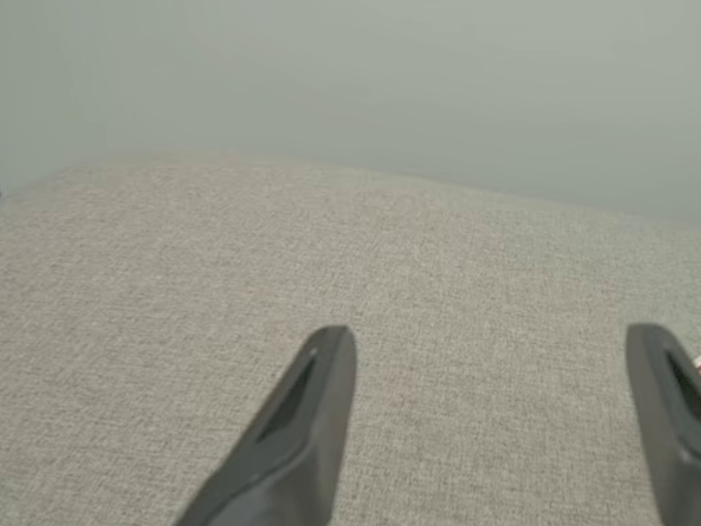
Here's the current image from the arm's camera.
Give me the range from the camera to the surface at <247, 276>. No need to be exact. 13 in
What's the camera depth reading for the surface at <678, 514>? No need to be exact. 3 in
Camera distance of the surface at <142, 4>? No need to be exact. 28 in
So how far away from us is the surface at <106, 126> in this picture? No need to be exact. 32 in
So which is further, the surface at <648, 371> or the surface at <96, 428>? the surface at <96, 428>
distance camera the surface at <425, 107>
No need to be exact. 27 in
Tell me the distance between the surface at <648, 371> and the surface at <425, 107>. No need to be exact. 25 in
